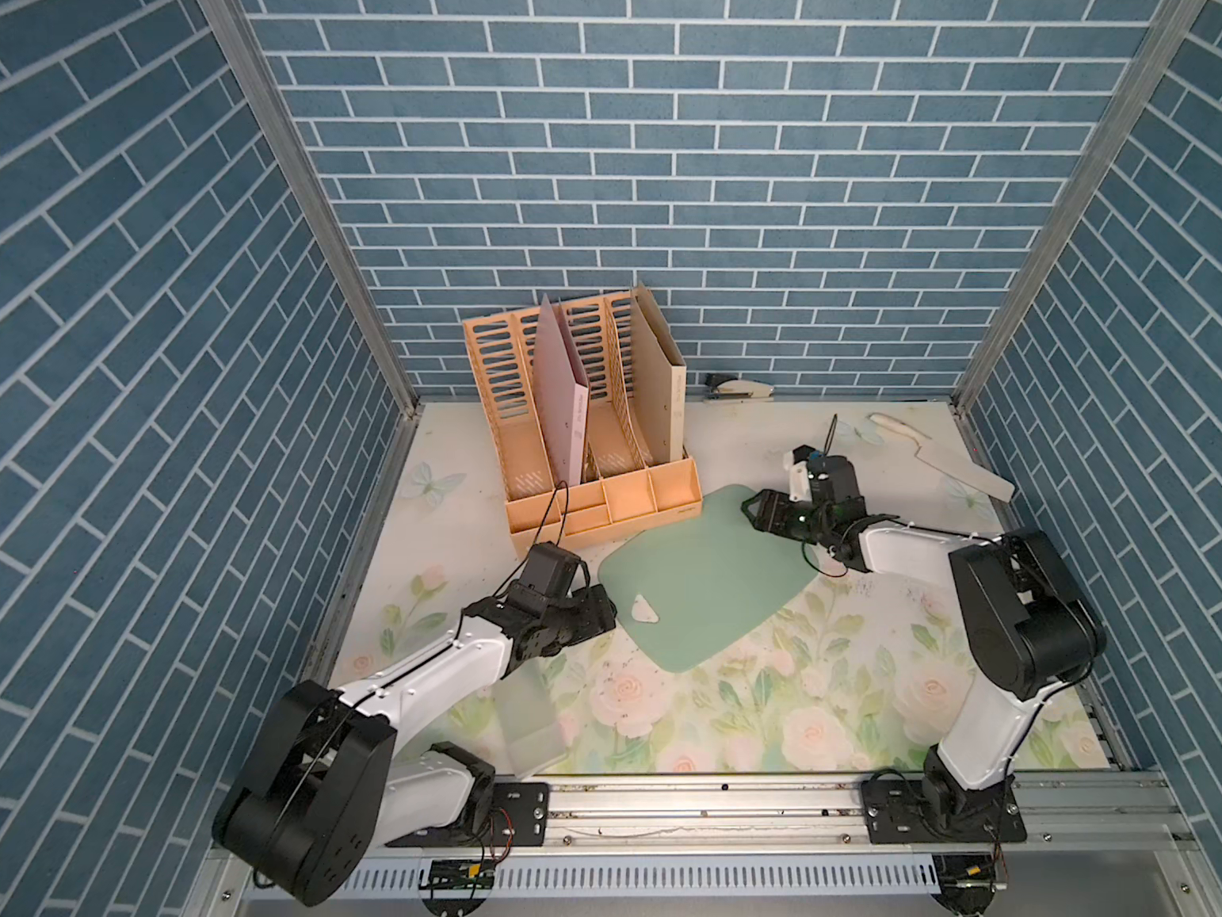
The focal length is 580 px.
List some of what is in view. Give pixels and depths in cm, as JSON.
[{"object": "beige folder", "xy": [659, 404], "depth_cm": 94.6}, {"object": "pink folder", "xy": [559, 376], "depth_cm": 89.3}, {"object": "black white stapler", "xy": [747, 391], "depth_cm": 124.8}]
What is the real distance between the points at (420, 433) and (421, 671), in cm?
76.0
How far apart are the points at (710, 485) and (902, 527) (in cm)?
44.5
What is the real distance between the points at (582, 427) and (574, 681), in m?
0.38
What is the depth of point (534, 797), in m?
0.76
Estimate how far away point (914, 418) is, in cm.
121.8
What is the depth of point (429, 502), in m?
1.07
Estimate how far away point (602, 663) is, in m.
0.88
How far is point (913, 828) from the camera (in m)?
0.74
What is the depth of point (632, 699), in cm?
85.0
